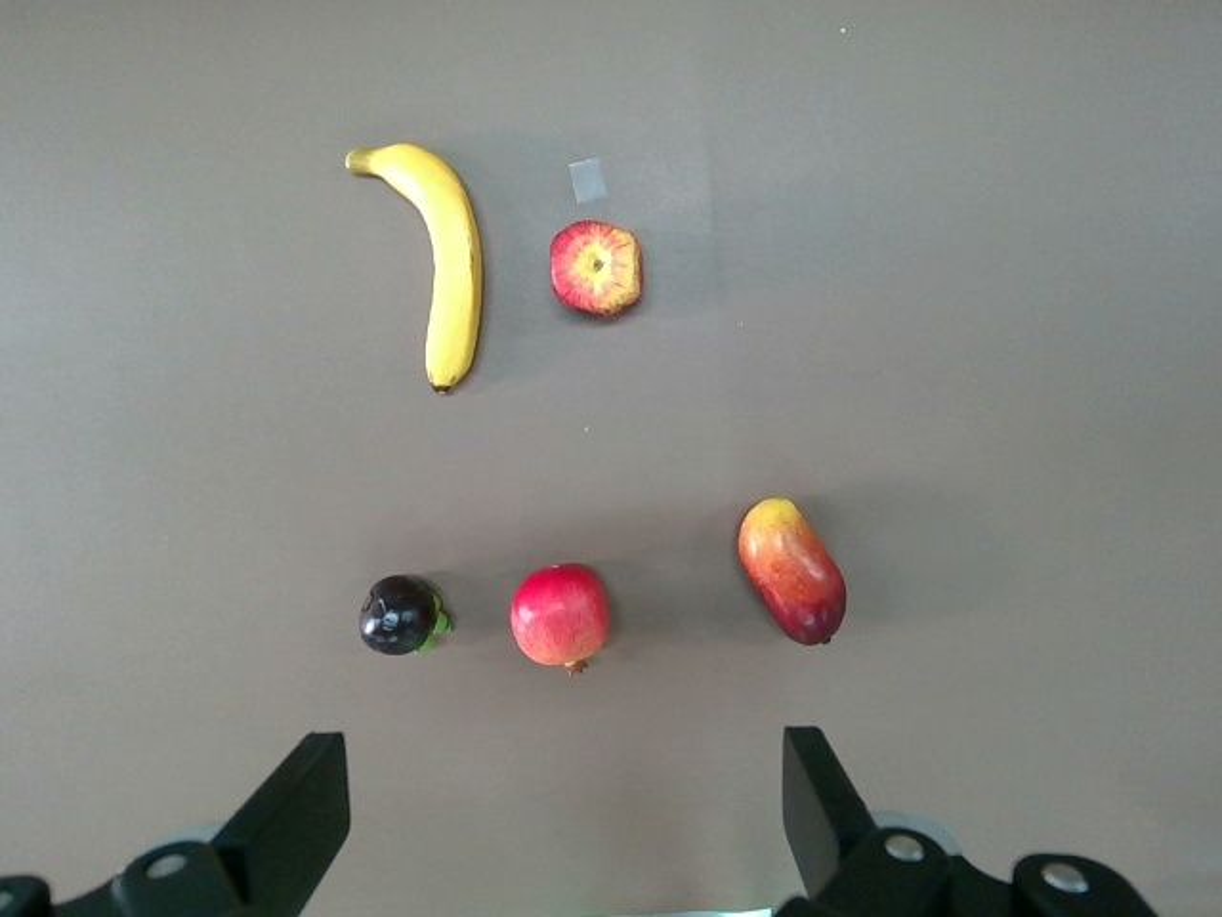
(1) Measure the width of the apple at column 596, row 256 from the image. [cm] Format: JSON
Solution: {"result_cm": 6.3}
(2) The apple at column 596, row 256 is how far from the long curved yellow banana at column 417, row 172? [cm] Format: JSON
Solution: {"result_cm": 15.2}
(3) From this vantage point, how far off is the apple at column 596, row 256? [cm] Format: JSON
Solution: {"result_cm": 51.0}
